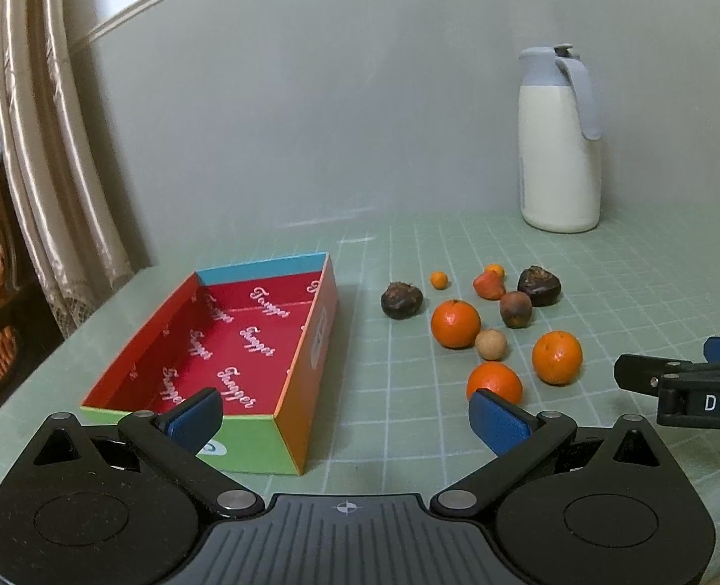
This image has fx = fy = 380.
**Depth-wise, which is further back, point (300, 30) or point (540, 107)?**
point (300, 30)

**distance camera point (618, 354)
I need it in cm. Round it. Leave out the unit.**
25

**Tell me how far into the scene point (500, 324) sits, measured from the camera. I need it in cm. Round it. Leave out the unit.**
33

**Find the distance between point (286, 243) and the camera. I need it in cm. Round it. Leave out the unit.**
62

**Estimate how far from the lens point (235, 343) is. I need it in cm. Round it. Leave out the unit.**
37

**Guess how far point (644, 174) is from the lens. I need it in cm. Round it. Leave out the unit.**
52

**dist point (235, 343) to point (644, 174)? I need it in cm. Round it. Leave out the unit.**
72

**Taking depth into account, what's the distance between point (540, 107) and point (300, 30)? I need it in cm. Round it. Leave out the unit.**
39

